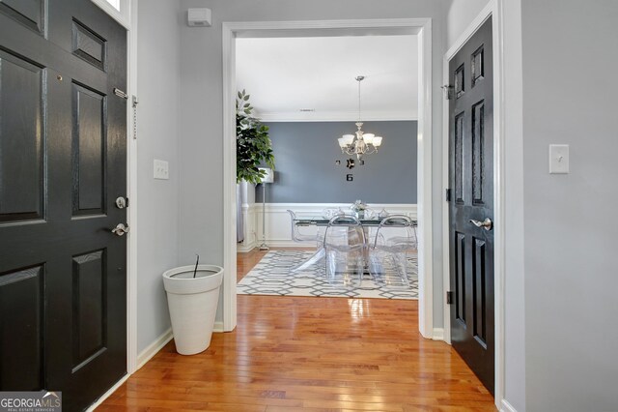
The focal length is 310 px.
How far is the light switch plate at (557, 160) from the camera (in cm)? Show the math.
Edges: (559, 144), (559, 174)
Real size ≈ 12.7 cm
Apparent size = 174 − 144 = 30 px
Distance from the camera = focal length × real size / apparent size = 310 × 12.7 / 30 = 131.2 cm
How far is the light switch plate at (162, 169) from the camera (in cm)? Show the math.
Edges: (161, 159), (161, 179)
Real size ≈ 13.7 cm
Apparent size = 179 − 159 = 20 px
Distance from the camera = focal length × real size / apparent size = 310 × 13.7 / 20 = 212.3 cm
